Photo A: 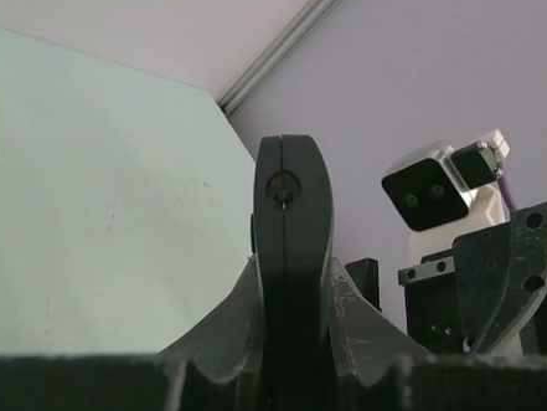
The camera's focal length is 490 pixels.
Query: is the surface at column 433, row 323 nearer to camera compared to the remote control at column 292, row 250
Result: Nope
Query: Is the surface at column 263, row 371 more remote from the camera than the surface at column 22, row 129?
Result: Nope
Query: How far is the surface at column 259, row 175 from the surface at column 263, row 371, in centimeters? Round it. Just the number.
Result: 3
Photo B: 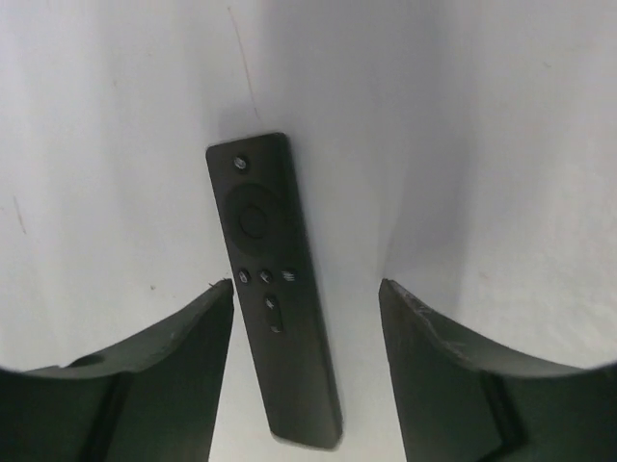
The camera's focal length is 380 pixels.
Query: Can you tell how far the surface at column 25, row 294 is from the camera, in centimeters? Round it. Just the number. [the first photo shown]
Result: 40
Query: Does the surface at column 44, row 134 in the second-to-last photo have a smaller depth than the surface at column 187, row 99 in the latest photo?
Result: Nope
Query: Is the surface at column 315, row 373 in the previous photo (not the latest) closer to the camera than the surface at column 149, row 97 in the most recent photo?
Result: Yep
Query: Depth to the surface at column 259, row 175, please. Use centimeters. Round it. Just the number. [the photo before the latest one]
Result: 9
